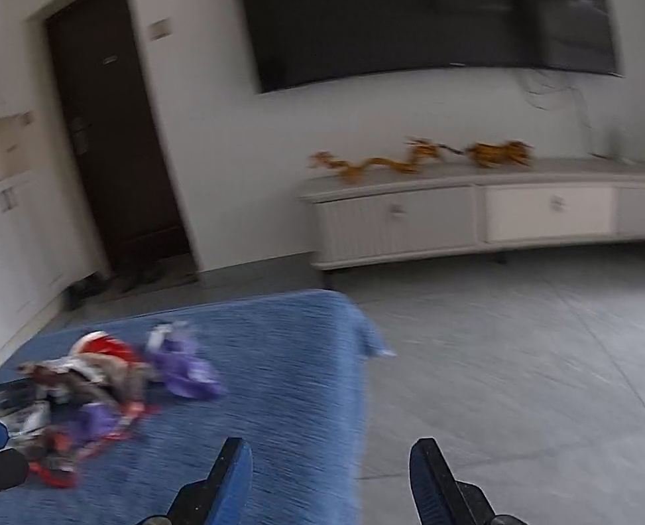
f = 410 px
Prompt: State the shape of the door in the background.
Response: Tall rectangle

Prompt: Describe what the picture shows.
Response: A tilted view of a room shows a pile of mixed items on a blue cloth-covered surface, a low pale cabinet with golden figurines beneath a wall-mounted TV, a dark door, and two gripper fingers at the bottom edge.

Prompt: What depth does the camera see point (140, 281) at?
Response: Close to 2.24 m.

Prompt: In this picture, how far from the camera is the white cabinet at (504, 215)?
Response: 1.41 m from the camera.

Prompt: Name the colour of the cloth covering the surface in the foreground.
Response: Blue

